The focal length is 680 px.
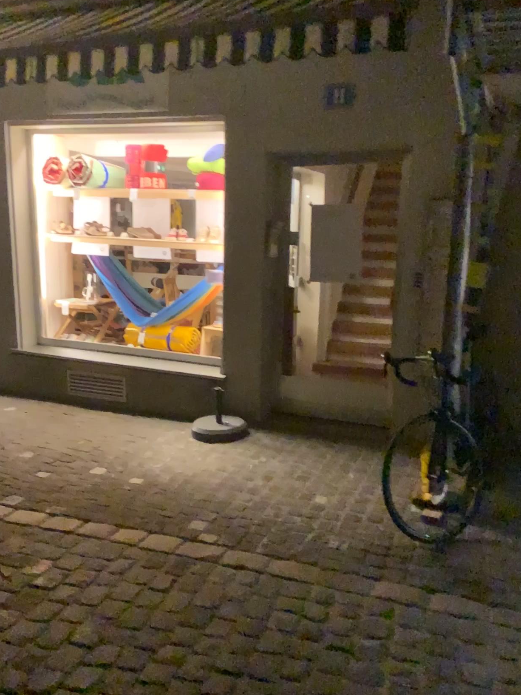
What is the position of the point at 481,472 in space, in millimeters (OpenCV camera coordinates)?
(1268, 721, 3865)

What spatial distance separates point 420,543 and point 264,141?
3036 mm

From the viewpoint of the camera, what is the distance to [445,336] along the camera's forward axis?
443cm

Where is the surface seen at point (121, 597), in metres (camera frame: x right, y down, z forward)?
(-0.62, 1.11, 3.01)

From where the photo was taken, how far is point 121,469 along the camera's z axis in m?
4.48

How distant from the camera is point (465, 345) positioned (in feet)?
13.8

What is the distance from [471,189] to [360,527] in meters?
2.18

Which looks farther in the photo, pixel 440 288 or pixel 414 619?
pixel 440 288

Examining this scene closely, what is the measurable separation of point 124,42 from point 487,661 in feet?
12.0

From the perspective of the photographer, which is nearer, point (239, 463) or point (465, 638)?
point (465, 638)

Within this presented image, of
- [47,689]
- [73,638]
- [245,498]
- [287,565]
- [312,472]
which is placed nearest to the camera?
[47,689]

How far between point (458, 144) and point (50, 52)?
2555 mm

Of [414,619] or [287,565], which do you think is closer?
[414,619]

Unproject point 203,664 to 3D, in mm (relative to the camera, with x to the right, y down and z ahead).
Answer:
(-214, 1198, 2555)

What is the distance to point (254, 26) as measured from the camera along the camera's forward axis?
364cm

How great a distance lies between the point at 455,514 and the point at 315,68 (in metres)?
3.13

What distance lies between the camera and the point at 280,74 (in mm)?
4849

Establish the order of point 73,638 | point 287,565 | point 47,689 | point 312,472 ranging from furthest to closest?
point 312,472 > point 287,565 > point 73,638 > point 47,689

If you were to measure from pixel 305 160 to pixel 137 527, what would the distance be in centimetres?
281

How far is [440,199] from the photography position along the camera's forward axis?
4484mm

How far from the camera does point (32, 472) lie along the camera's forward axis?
443 cm

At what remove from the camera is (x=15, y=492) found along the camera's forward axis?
4.14 m

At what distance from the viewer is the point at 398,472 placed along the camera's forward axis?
4295mm
